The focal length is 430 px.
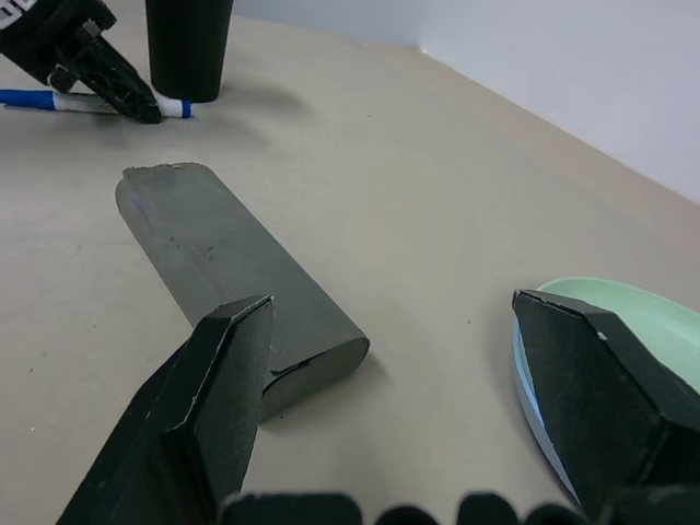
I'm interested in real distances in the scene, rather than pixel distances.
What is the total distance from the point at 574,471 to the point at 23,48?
1.177 feet

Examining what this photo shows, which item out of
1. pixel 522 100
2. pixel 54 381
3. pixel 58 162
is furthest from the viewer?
pixel 522 100

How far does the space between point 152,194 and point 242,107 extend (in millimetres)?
224

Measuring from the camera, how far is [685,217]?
1.689ft

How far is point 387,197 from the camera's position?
1.145 feet

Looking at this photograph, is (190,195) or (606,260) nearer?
(190,195)

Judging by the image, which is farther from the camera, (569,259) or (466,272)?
(569,259)

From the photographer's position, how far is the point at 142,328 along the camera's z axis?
191mm

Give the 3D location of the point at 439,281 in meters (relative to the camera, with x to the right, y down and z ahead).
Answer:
(0.061, 0.013, 0.276)

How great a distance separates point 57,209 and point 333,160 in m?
0.213

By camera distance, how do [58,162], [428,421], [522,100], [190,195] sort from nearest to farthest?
[428,421] < [190,195] < [58,162] < [522,100]

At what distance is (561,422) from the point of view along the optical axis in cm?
8.1

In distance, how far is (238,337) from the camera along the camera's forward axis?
7.8cm

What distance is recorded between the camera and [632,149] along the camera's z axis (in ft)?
2.016

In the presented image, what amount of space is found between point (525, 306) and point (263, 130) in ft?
1.095

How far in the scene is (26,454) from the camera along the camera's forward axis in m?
0.141

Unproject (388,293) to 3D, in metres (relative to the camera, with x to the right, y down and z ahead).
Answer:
(0.026, 0.019, 0.252)

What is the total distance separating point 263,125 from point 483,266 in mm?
233

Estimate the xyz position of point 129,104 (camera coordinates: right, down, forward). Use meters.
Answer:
(-0.162, -0.118, 0.324)

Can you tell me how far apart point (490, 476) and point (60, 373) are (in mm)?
177

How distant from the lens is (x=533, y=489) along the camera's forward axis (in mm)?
179

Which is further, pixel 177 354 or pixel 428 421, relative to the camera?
pixel 428 421

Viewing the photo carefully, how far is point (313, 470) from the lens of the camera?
160 millimetres
